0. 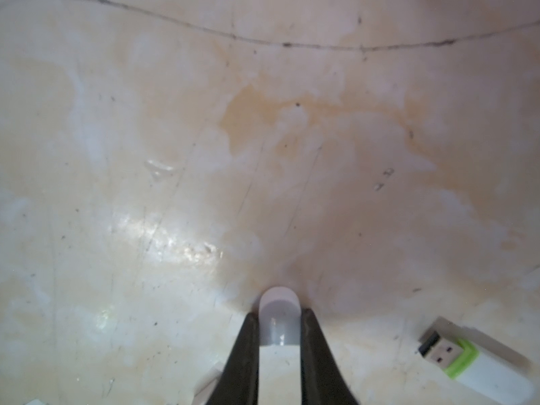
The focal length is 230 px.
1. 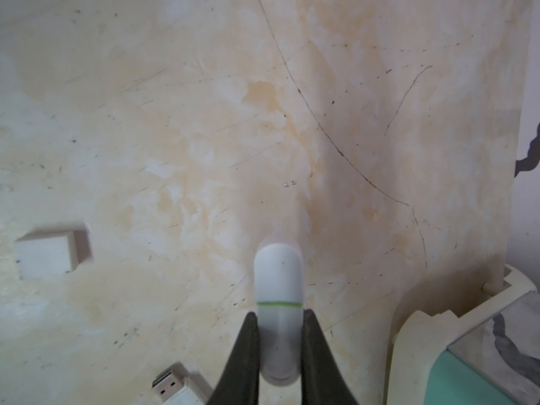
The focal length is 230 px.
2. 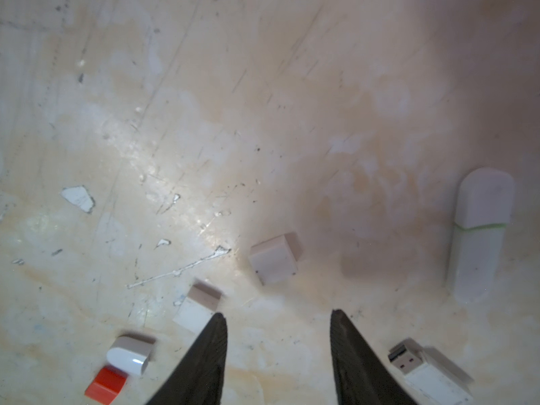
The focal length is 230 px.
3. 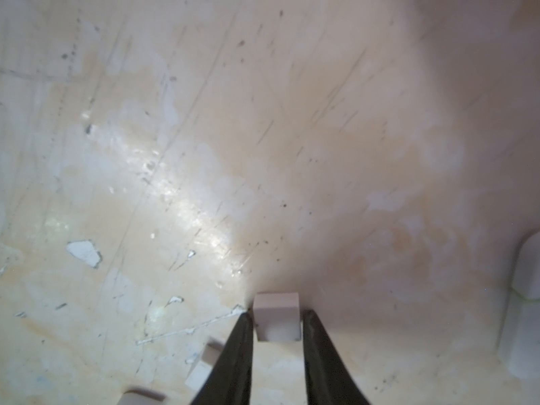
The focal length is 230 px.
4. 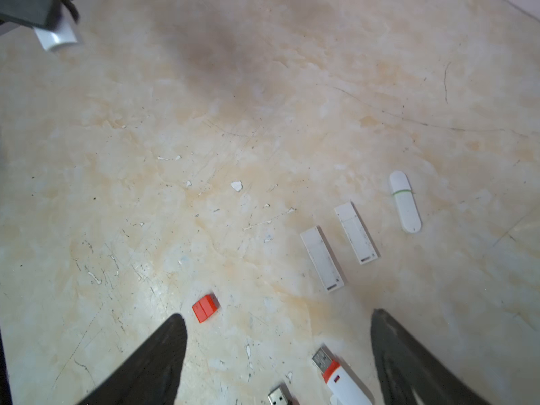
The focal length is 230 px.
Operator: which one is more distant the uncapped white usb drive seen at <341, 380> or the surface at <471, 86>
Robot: the surface at <471, 86>
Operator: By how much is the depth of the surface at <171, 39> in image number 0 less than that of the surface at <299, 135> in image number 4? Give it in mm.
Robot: 197 millimeters
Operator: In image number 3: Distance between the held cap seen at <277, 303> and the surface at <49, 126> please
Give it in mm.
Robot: 98 millimeters
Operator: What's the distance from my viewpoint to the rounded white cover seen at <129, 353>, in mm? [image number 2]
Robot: 129 millimeters
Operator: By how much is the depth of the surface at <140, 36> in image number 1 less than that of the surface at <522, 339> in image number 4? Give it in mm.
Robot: 86 millimeters
